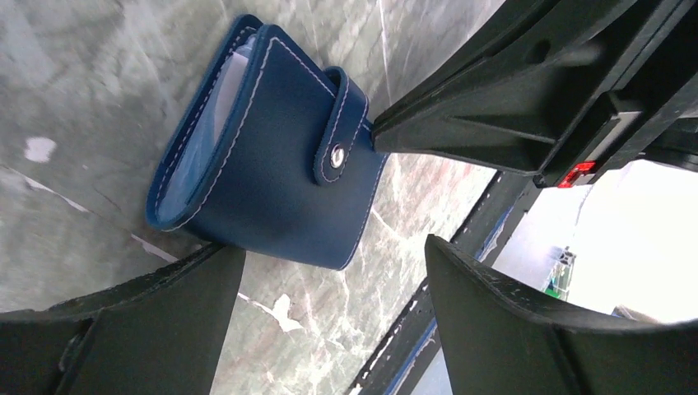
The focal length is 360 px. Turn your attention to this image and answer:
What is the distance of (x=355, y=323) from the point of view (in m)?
0.25

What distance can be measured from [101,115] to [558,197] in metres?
0.58

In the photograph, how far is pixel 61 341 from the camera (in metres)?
0.05

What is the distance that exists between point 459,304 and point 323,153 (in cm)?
7.2

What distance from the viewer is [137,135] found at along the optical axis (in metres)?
0.11

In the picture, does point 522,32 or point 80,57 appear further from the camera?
point 522,32

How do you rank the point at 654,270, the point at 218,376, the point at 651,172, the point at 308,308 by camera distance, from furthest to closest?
the point at 654,270 → the point at 651,172 → the point at 308,308 → the point at 218,376

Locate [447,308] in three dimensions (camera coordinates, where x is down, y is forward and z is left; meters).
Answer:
(0.035, 0.115, -0.032)

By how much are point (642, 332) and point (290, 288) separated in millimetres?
163

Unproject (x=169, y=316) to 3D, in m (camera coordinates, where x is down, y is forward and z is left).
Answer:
(0.029, 0.087, 0.044)

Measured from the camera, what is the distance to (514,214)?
39.8cm

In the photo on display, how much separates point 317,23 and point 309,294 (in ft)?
0.45

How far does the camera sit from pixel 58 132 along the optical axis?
97 millimetres

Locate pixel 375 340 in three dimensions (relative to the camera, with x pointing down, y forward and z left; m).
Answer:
(0.111, 0.280, -0.022)

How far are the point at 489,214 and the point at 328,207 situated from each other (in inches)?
9.60

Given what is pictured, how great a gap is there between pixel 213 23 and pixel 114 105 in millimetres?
41

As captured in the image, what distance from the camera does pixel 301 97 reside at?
12.2cm

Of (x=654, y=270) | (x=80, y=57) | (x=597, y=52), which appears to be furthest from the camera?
(x=654, y=270)

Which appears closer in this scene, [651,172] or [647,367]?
[647,367]

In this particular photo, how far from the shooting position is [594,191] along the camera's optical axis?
0.71 m

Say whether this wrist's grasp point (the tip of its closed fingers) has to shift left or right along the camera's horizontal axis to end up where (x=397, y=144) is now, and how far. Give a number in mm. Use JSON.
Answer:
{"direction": "right", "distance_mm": 30}

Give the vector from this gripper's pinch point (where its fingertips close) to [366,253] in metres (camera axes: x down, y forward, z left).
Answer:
(0.017, 0.077, -0.018)

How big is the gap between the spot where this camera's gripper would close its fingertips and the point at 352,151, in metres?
0.04

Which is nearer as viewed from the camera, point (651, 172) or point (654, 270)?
point (651, 172)

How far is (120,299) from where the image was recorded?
0.255 ft

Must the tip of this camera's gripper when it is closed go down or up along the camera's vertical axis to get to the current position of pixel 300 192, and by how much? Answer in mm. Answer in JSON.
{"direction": "up", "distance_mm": 20}

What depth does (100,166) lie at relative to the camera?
0.11 metres
